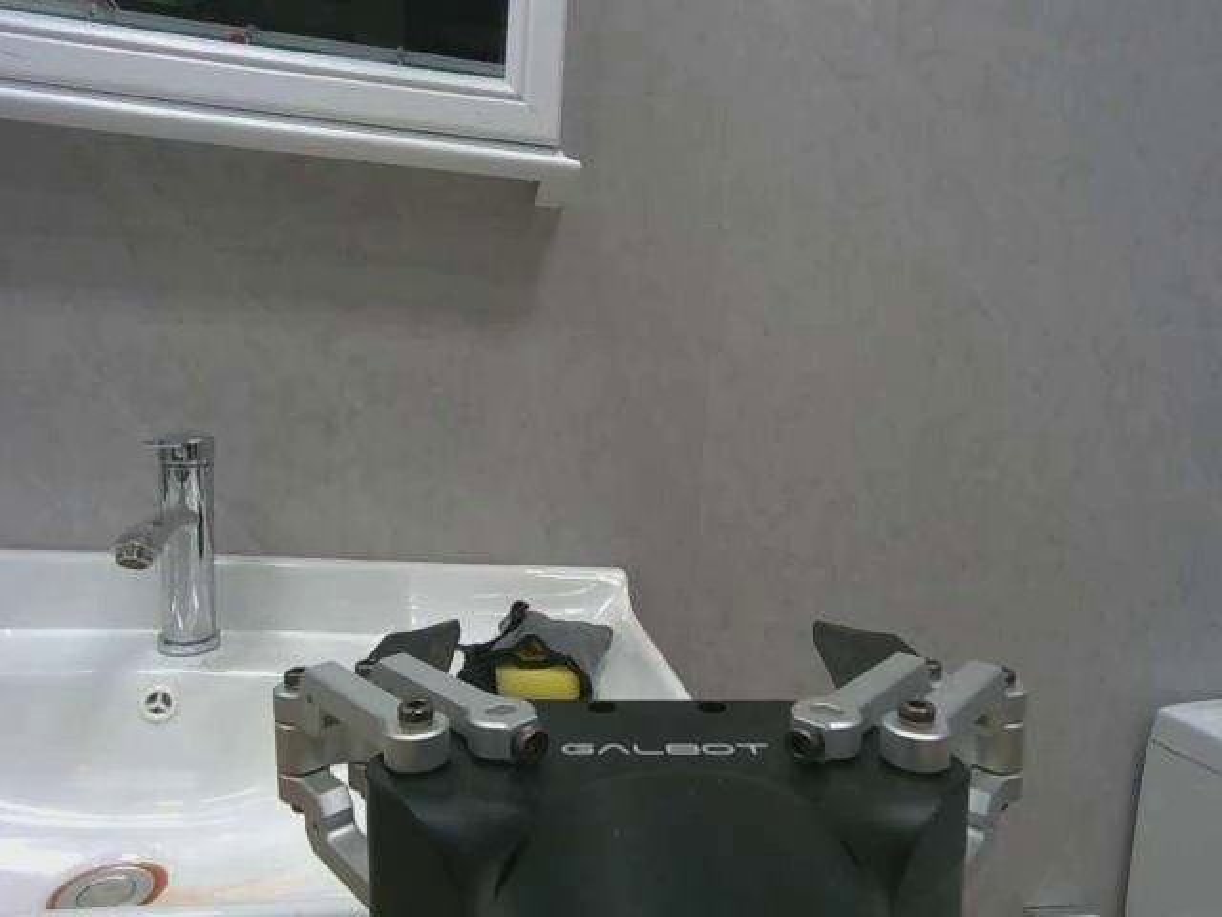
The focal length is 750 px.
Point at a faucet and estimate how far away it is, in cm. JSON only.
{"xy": [176, 535], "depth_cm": 61.9}
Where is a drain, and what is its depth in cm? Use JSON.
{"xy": [121, 883], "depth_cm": 52.6}
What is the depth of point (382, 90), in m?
0.59
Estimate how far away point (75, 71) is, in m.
0.56
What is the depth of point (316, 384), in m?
0.71
